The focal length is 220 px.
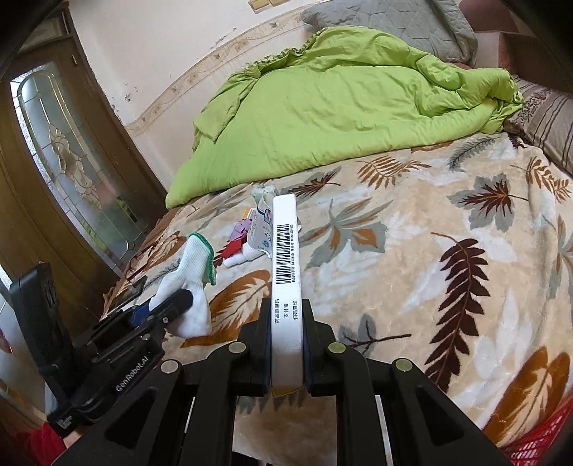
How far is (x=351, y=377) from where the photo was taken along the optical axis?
0.061m

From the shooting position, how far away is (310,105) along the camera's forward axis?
1.754 feet

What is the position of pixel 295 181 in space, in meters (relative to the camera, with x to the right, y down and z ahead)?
(0.032, -0.164, 0.525)

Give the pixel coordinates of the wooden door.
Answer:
(71, 172)

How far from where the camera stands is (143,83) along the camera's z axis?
77.4 cm

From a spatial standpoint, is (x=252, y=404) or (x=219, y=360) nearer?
(x=219, y=360)

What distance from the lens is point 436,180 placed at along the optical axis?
0.292 meters

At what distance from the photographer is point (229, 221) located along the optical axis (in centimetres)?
46.7

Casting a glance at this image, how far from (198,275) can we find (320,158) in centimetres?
43.7

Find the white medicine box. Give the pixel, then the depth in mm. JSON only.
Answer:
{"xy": [285, 272], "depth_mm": 109}

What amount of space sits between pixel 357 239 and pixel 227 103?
64.8 cm

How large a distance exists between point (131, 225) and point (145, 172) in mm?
331

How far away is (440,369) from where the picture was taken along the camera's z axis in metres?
0.122

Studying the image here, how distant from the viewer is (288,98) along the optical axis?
0.560 metres

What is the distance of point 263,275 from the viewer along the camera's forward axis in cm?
31.1

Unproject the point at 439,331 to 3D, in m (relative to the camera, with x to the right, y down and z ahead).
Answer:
(0.136, 0.073, 0.144)

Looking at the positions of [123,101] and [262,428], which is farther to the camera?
[123,101]

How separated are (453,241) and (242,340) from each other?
24.8cm

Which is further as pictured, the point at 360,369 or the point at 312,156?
the point at 312,156
